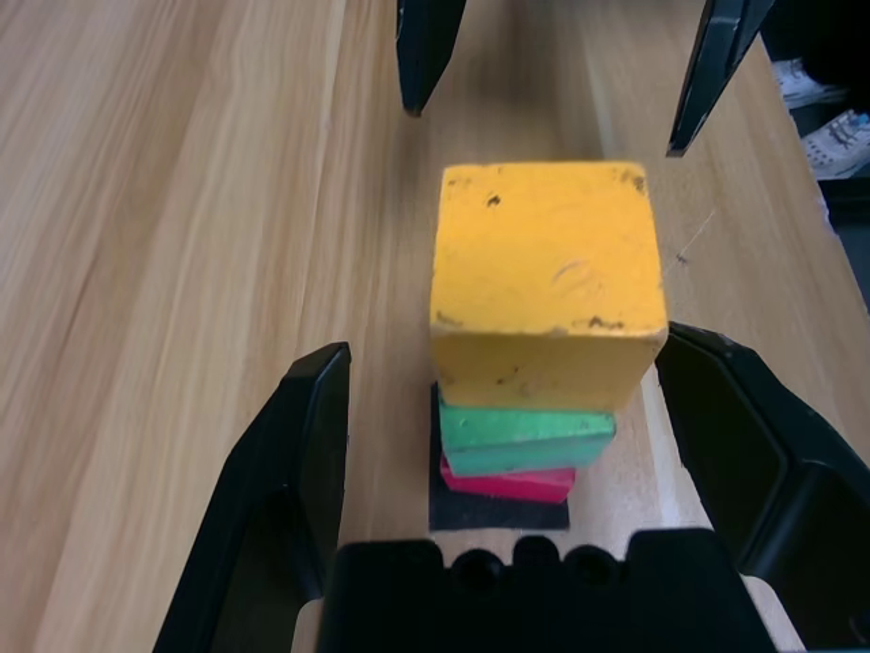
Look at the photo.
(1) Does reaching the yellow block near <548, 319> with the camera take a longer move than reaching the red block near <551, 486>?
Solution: No.
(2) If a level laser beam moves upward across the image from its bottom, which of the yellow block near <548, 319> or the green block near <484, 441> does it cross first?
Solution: The green block.
